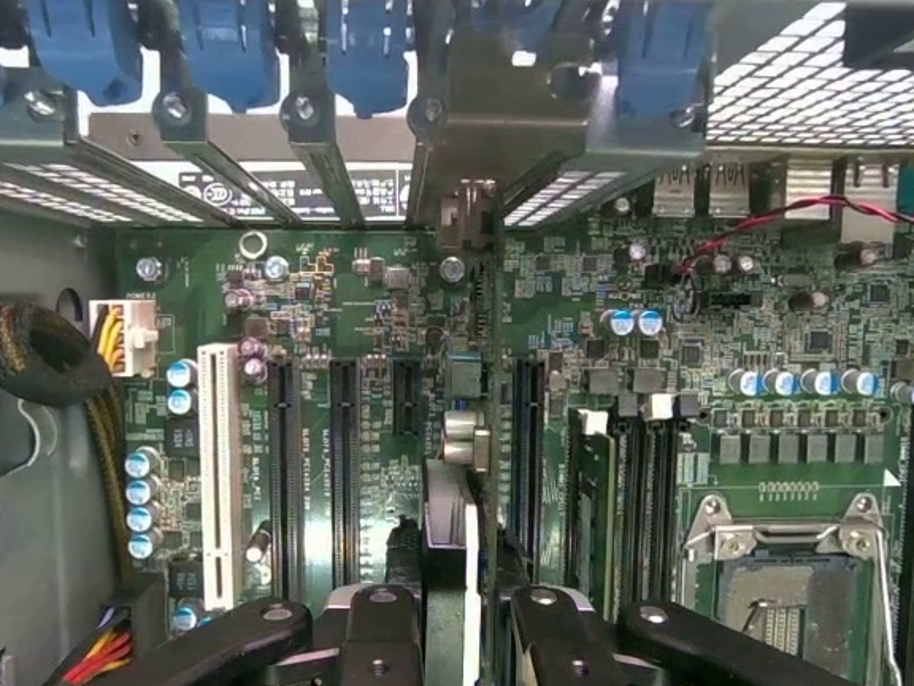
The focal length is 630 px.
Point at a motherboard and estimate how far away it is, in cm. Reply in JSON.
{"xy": [700, 426], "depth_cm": 21.7}
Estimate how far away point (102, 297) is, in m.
0.205
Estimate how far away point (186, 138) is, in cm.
10.0
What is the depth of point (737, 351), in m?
0.215
